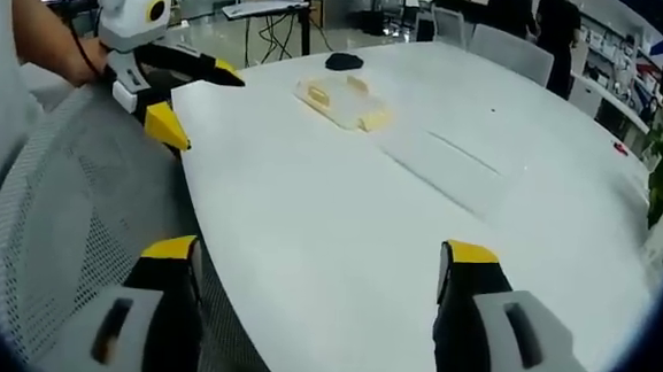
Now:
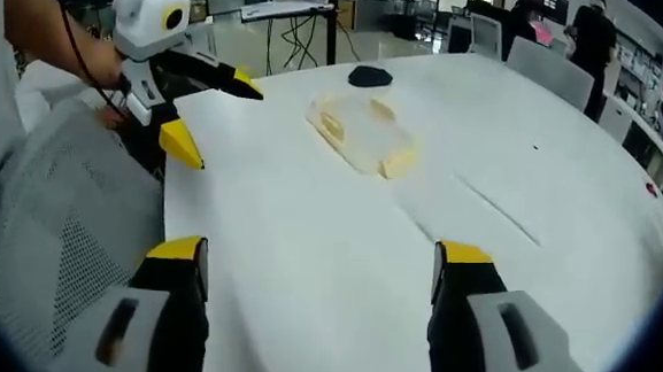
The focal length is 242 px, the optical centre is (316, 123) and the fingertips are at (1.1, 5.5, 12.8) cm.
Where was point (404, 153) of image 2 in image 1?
[379, 114]
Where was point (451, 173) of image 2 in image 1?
[420, 128]
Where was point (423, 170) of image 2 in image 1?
[396, 126]
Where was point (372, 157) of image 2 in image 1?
[353, 117]
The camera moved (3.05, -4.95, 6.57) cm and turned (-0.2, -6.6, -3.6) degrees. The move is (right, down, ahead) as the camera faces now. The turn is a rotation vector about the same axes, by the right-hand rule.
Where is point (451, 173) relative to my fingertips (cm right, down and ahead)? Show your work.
Match in image 1: (420, 128)
Lens distortion: too large to triangulate
Depth ≈ 28.7 cm
Right of the camera ≈ 18.2 cm
Down from the camera ≈ 6.9 cm
From the fingertips = (right, down, depth) − fingertips = (18.2, 6.9, 28.7) − (1.1, 5.5, 12.8) = (17.1, 1.4, 15.9) cm
If I closed now, would that point be between the fingertips? no
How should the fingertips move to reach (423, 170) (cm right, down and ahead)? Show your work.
Match in image 1: (396, 126)
Lens distortion: too large to triangulate
Depth ≈ 29.7 cm
Right of the camera ≈ 14.3 cm
Down from the camera ≈ 6.3 cm
From the fingertips = (right, down, depth) − fingertips = (14.3, 6.3, 29.7) − (1.1, 5.5, 12.8) = (13.2, 0.8, 16.9) cm
If I closed now, would that point be between the fingertips? no
